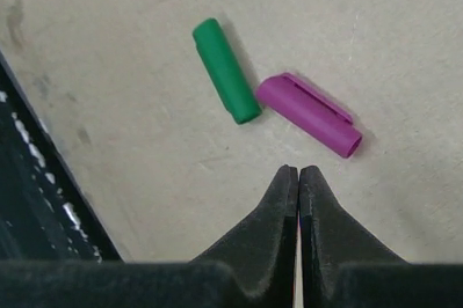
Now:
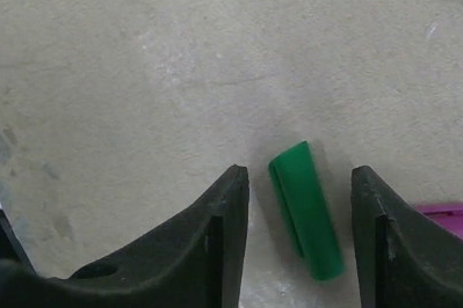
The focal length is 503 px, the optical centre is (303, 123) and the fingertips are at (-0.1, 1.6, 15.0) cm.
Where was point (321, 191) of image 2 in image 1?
[234, 56]
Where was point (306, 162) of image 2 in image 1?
[215, 33]
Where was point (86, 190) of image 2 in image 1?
[93, 104]
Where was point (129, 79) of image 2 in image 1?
[107, 16]
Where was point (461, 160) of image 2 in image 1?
[331, 4]
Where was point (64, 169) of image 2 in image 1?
[78, 93]
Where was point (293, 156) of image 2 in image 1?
[205, 33]
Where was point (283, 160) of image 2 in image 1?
[199, 37]
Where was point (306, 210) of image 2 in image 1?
[224, 73]
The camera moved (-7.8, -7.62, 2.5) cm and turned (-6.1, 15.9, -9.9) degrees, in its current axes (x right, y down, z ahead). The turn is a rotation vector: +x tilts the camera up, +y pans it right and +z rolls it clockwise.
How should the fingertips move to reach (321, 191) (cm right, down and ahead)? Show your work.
Same point in image 1: (234, 56)
Lens distortion: small
Without the rotation = (234, 56) rotated by (6.1, -15.9, 9.9) degrees = (99, -32)
Parallax in y = -32 − 191 = -223 px
Pixels from centre = -32 − 123 = -155 px
Depth = (focal length × move down − pixels from centre × move ahead) ÷ parallax = (503 × (-7.62) − (-155) × 2.5) ÷ (-223) = (-3832.86 − (-387.5)) ÷ (-223) = -3445.36 ÷ (-223) = 15.5 cm
Right of the camera = (x − centre x) × depth ÷ focal length = (321 − 303) × 15.5 ÷ 503 = 0.6 cm
Down from the camera = (y − centre y) × depth ÷ focal length = (191 − 123) × 15.5 ÷ 503 = 2.1 cm
Offset = (right, down, depth) − fingertips = (0.6, 2.1, 15.5) − (-0.1, 1.6, 15.0) = (0.7, 0.5, 0.5) cm
Between the fingers? yes
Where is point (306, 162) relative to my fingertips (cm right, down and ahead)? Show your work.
Same point in image 1: (215, 33)
Lens distortion: small
Without the rotation = (215, 33) rotated by (6.1, -15.9, 9.9) degrees = (80, -63)
Parallax in x = 80 − 306 = -226 px
Pixels from centre = 80 − 303 = -223 px
Depth = (focal length × move right − pixels from centre × move ahead) ÷ parallax = (503 × (-7.8) − (-223) × 2.5) ÷ (-226) = (-3923.4 − (-557.5)) ÷ (-226) = -3365.9 ÷ (-226) = 14.9 cm
Right of the camera = (x − centre x) × depth ÷ focal length = (306 − 303) × 14.9 ÷ 503 = 0.1 cm
Down from the camera = (y − centre y) × depth ÷ focal length = (162 − 123) × 14.9 ÷ 503 = 1.2 cm
Offset = (right, down, depth) − fingertips = (0.1, 1.2, 14.9) − (-0.1, 1.6, 15.0) = (0.2, -0.4, -0.1) cm
Between the fingers? yes
